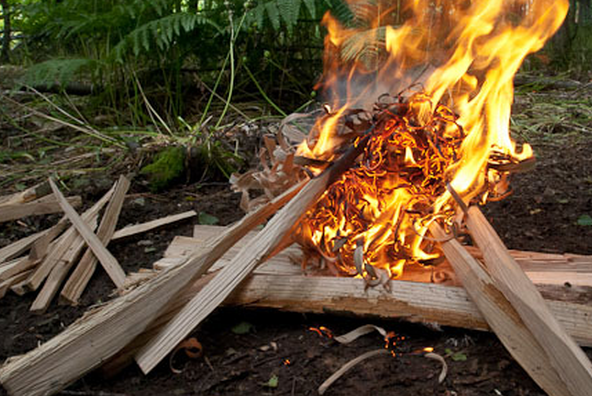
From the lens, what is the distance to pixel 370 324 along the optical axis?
1.70 meters

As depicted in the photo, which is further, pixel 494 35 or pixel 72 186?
pixel 72 186

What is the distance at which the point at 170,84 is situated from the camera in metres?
4.38

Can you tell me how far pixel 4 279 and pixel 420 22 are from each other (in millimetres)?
2076

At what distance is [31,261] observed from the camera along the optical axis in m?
2.27

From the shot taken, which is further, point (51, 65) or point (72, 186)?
point (51, 65)

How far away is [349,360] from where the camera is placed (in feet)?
5.17

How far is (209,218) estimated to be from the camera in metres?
2.71

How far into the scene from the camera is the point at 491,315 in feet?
4.94

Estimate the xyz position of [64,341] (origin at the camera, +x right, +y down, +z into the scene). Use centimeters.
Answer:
(-62, 39, 156)

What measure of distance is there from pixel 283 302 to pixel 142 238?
108cm

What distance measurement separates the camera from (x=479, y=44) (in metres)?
2.14

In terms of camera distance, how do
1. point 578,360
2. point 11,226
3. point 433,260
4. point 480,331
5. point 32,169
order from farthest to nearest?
point 32,169
point 11,226
point 433,260
point 480,331
point 578,360

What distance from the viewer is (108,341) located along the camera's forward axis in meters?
1.59

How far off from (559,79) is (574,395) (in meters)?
5.15

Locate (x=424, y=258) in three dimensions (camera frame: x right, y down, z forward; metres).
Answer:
(0.45, 0.21, 1.90)

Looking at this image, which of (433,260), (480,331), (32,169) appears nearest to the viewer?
(480,331)

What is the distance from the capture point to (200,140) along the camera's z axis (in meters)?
3.39

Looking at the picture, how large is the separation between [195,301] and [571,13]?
348 inches

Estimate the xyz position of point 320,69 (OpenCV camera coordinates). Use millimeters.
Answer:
(214, -1069, 4570)

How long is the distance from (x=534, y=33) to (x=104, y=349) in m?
1.87

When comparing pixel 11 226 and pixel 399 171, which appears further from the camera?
pixel 11 226

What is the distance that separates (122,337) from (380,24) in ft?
9.64
